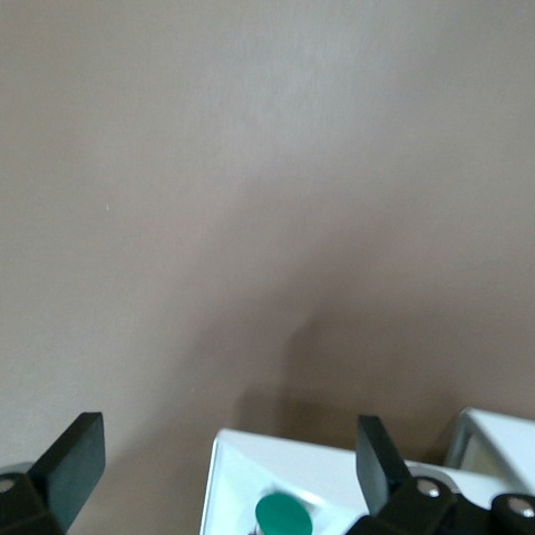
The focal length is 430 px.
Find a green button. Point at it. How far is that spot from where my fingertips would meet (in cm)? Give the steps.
Where the fingertips would meet: pixel (234, 426), depth ~ 16.4 cm
Green button: pixel (280, 515), depth ~ 28.9 cm
Forward = object depth - fingertip depth = 28.9 - 16.4 = 12.5 cm
Right of the fingertips ~ 2.3 cm
Down from the fingertips ~ 10.6 cm
Straight-line distance = sqrt(forward**2 + right**2 + down**2) = sqrt(12.5**2 + 2.3**2 + 10.6**2) = 16.5 cm
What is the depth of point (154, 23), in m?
0.304
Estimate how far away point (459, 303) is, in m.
0.335
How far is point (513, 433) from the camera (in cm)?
32.4
